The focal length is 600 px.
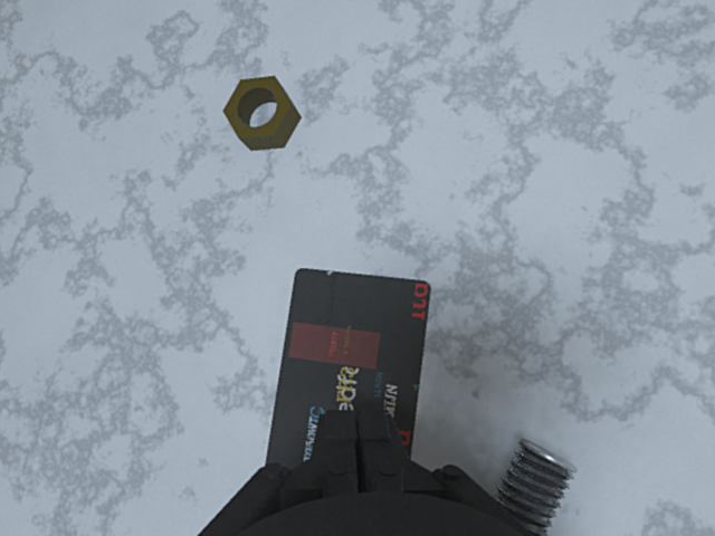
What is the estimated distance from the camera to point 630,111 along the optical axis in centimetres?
22.0

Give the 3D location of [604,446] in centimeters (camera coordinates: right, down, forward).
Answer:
(8.3, 6.0, 20.2)

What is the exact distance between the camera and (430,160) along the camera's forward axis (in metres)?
0.233

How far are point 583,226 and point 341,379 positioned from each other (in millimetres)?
105

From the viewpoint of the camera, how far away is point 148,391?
24.0cm

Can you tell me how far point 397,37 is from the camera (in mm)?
245

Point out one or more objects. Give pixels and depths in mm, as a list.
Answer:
- card [348,355]: 225 mm
- nut [250,102]: 247 mm

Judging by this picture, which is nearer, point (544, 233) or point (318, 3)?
point (544, 233)

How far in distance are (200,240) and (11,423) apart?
0.369 ft

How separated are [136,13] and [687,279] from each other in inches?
10.14

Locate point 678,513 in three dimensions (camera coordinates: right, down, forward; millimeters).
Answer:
(103, 79, 194)

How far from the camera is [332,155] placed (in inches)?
9.53

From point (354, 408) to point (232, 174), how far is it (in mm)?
109

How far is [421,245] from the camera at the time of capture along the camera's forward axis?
0.227m

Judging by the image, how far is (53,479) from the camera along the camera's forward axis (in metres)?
0.242

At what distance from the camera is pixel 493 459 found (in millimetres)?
208
